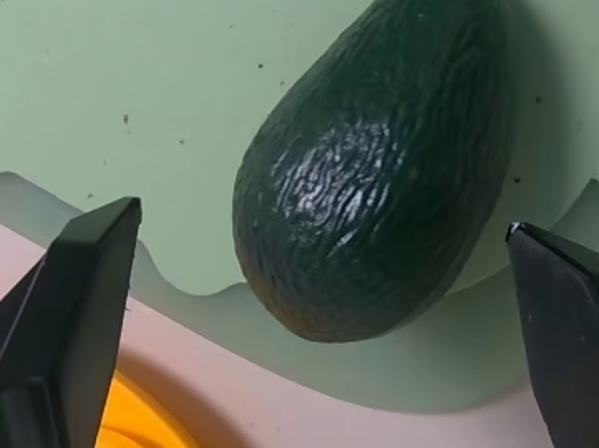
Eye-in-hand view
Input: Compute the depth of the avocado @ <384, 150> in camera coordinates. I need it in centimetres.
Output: About 12.4 centimetres
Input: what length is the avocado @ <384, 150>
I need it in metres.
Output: About 0.077 metres
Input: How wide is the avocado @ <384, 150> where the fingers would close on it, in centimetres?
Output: About 5.1 centimetres
